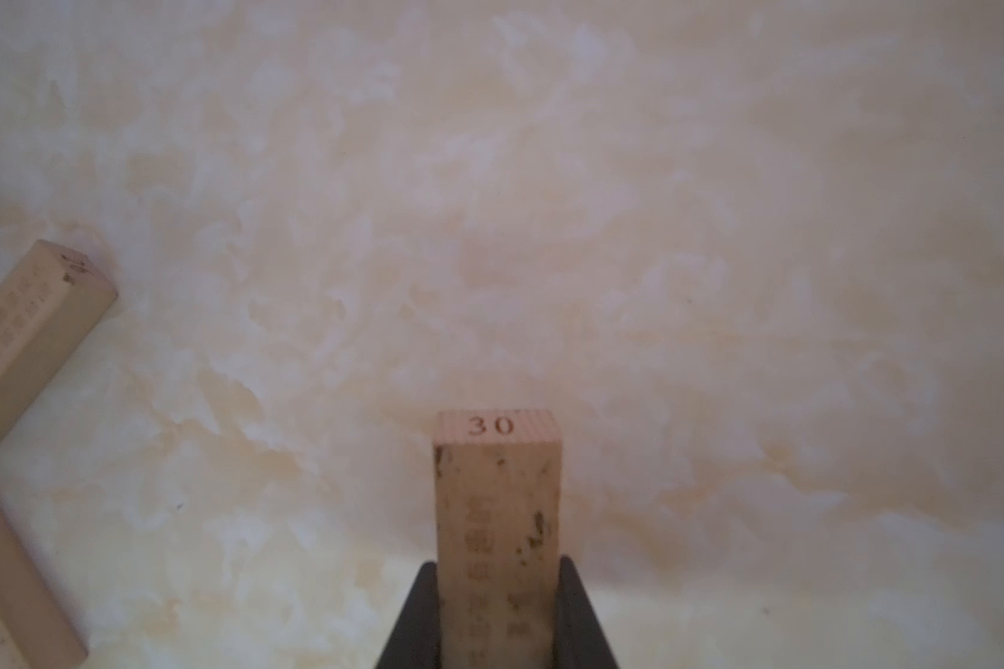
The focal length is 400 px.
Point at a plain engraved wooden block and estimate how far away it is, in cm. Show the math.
Position in the image: (497, 451)
Opposite edges: (437, 561), (557, 561)
Apparent size = 557 - 437 = 120 px
Actual size ≈ 2.3 cm
Depth = focal length * actual size / apparent size = 400 * 2.3 / 120 = 7.7 cm
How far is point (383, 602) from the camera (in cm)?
12.8
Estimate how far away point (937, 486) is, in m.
0.11
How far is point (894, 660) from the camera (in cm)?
10.9
